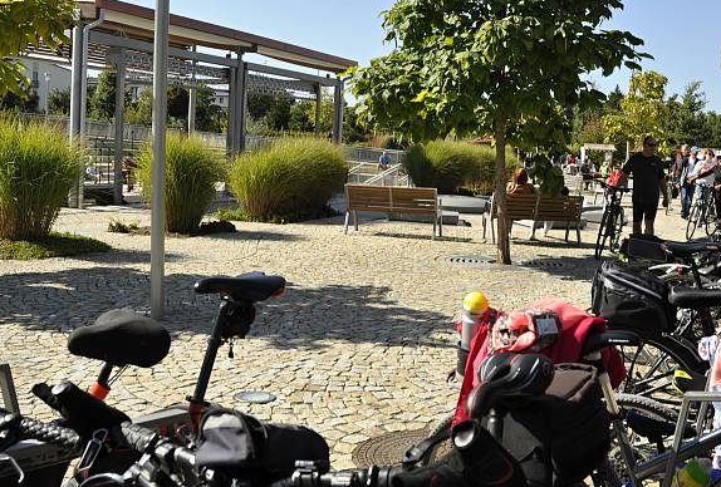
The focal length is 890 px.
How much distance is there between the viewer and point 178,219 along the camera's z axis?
585 inches

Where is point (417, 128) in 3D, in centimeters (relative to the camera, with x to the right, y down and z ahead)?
(77, -155, 1195)

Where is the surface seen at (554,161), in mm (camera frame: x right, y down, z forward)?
(2952, -1252, 13391)

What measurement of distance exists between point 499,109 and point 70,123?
1083cm

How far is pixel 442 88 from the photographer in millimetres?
11148

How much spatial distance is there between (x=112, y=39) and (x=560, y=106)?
12.2 meters

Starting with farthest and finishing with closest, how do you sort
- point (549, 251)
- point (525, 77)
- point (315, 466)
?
point (549, 251) > point (525, 77) > point (315, 466)

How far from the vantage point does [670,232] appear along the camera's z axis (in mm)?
20182

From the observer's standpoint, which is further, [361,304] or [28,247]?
[28,247]

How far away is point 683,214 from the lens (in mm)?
25852

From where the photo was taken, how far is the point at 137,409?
215 inches

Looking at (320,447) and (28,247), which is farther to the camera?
(28,247)

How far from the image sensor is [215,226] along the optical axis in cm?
1545

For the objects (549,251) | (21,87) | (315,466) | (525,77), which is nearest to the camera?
(315,466)

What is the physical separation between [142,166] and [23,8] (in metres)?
6.81

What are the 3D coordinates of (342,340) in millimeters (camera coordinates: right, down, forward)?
(-151, 821, 7559)

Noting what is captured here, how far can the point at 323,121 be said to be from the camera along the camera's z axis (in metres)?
63.5

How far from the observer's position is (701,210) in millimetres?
21062

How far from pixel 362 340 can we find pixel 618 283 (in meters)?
4.07

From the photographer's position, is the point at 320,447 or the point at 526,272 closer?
the point at 320,447

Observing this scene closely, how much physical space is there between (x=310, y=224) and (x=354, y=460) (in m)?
12.9

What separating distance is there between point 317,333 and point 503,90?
5.04m

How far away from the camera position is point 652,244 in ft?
19.0
